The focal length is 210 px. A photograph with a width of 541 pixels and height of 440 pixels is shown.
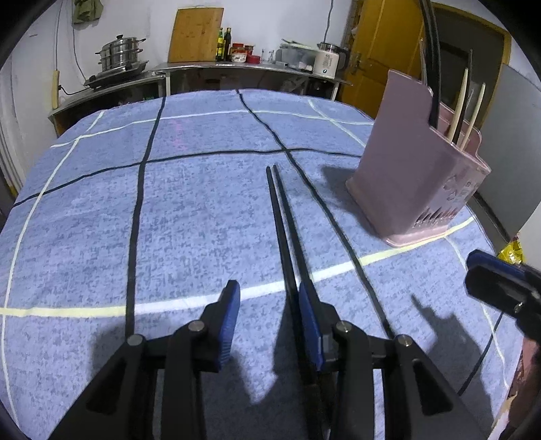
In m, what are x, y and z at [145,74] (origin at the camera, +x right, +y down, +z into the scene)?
(-0.656, -0.793, 0.764)

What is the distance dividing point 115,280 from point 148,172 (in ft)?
0.391

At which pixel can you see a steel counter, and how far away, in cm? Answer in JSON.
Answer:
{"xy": [236, 67], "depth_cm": 85.5}

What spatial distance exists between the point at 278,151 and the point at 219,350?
8.67 inches

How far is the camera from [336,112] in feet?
1.452

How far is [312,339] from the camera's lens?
0.077 metres

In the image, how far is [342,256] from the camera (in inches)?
6.01

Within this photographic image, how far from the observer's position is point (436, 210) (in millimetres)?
156

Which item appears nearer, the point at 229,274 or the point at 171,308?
the point at 171,308

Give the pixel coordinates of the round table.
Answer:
(83,203)

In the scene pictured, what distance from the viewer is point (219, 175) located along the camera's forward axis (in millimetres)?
196

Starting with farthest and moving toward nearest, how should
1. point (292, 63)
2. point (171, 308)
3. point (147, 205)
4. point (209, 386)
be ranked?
point (292, 63)
point (147, 205)
point (171, 308)
point (209, 386)

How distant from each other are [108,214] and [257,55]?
1.514 meters

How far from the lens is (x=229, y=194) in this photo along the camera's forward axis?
18.0 centimetres

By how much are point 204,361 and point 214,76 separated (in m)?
1.508

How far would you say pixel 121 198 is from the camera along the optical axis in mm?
157

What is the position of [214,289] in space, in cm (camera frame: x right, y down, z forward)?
(-3.5, 4.2, 12.1)

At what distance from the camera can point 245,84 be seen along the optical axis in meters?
1.250

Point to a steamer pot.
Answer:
(121, 53)

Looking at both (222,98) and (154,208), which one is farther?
(222,98)
